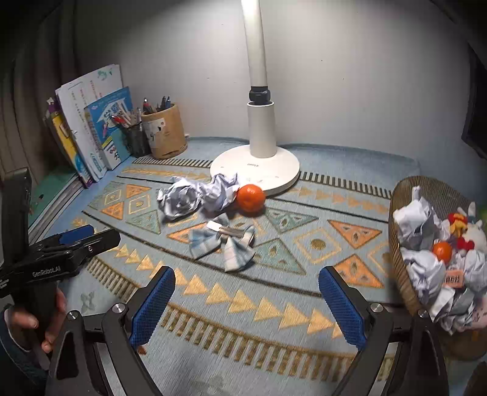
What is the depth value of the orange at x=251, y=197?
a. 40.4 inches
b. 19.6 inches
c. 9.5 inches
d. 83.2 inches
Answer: c. 9.5 inches
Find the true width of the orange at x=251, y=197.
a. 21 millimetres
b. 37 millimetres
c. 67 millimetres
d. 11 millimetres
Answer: b. 37 millimetres
